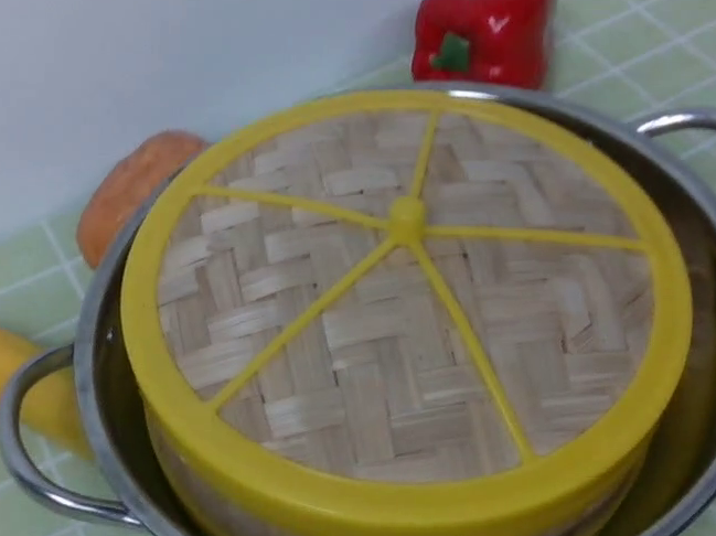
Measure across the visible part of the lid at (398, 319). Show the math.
Actual size ≈ 19.9 cm
Edges: (123, 291), (686, 349)
Apparent size = √((686 - 123)² + (349 - 291)²) = 566 px
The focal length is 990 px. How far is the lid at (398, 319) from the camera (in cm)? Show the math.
Depth = focal length · actual size / apparent size = 990 · 19.9 / 566 = 34.8 cm
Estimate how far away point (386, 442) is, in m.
0.321
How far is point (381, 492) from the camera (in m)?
0.314
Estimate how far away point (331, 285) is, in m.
0.346
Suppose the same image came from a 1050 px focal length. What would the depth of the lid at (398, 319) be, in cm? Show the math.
Depth = focal length · actual size / apparent size = 1050 · 19.9 / 566 = 36.9 cm
